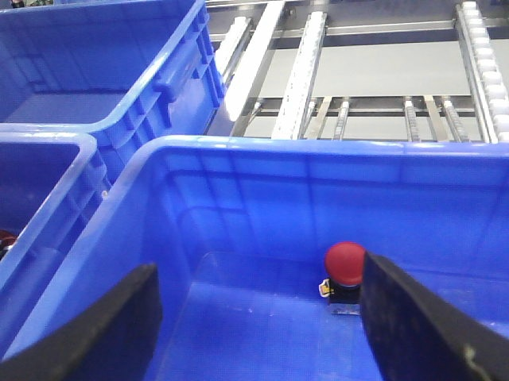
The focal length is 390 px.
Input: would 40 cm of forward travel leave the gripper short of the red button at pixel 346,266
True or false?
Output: False.
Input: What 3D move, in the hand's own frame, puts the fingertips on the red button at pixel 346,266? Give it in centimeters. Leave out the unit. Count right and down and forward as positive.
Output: 7.2, 10.0, 16.7
